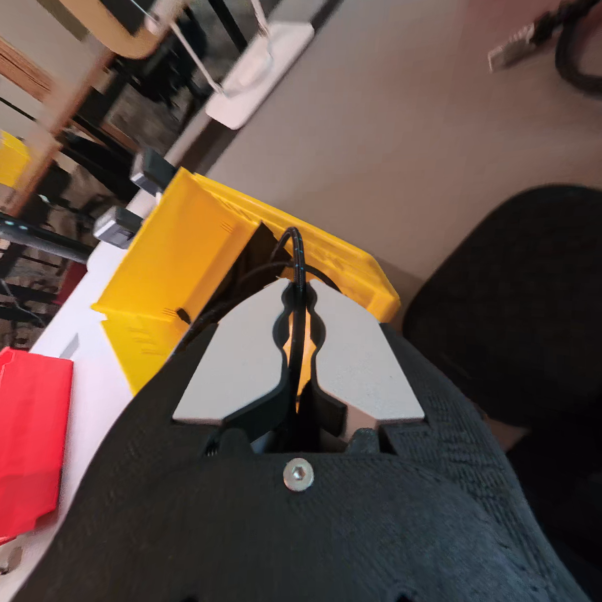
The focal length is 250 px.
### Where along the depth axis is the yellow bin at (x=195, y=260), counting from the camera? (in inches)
14.7 inches or so.

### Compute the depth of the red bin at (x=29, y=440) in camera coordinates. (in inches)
Roughly 16.7 inches.

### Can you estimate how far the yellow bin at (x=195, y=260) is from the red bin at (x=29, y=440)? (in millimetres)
Close to 424 millimetres.

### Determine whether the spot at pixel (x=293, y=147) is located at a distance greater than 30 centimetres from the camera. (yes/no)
yes

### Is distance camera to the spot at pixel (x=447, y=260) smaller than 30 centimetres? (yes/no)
yes

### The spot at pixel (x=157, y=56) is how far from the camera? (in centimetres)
Estimated at 136.1 centimetres.

